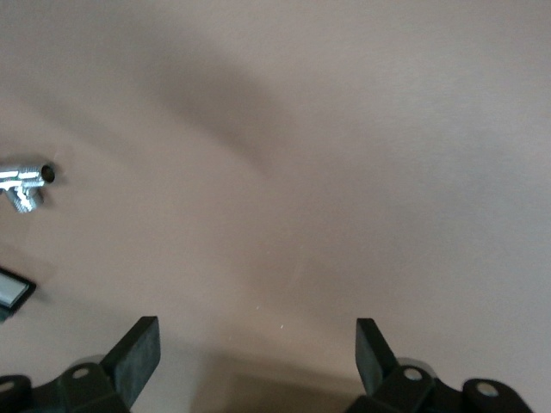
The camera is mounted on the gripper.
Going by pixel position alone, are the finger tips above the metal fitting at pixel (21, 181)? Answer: No.
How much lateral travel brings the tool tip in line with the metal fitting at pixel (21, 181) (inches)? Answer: Left by 7.1 in.
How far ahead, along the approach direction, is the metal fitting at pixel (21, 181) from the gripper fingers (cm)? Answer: Around 8.8 cm.
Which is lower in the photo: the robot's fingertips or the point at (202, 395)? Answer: The point at (202, 395).
